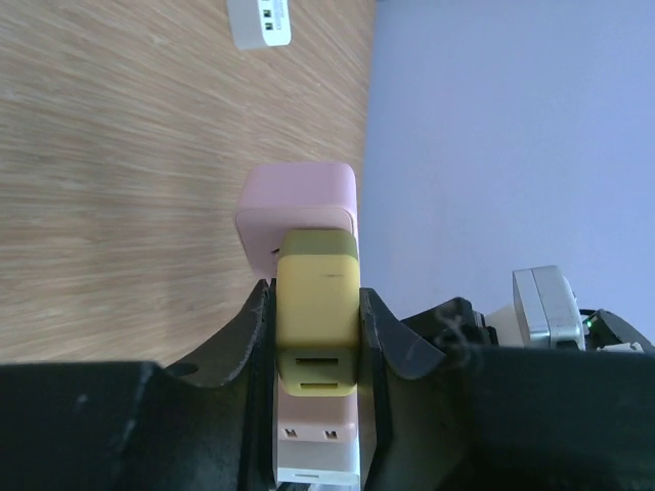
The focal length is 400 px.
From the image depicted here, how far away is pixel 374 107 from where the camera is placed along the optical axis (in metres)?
0.696

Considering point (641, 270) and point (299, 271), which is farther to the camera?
point (641, 270)

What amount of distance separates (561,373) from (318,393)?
107mm

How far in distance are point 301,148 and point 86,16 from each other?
0.867 feet

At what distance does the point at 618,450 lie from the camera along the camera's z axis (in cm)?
3.0

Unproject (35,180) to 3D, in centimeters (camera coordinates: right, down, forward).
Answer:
(-15.2, -3.5, 20.6)

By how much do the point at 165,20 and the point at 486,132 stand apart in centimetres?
50.8

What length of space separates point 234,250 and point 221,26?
0.187 meters

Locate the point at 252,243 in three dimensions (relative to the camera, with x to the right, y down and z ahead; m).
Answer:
(-0.028, -0.001, 0.149)

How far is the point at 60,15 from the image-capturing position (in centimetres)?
21.0

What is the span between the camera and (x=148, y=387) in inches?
1.44

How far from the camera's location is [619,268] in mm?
567

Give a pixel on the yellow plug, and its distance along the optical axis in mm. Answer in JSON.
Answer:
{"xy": [318, 276], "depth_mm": 126}

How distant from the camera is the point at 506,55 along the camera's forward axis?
2.006ft

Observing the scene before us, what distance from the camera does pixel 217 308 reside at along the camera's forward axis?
353 millimetres

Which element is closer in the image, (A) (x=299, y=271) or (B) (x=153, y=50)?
(A) (x=299, y=271)

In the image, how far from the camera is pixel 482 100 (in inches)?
24.76

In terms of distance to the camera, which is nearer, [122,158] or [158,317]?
[122,158]
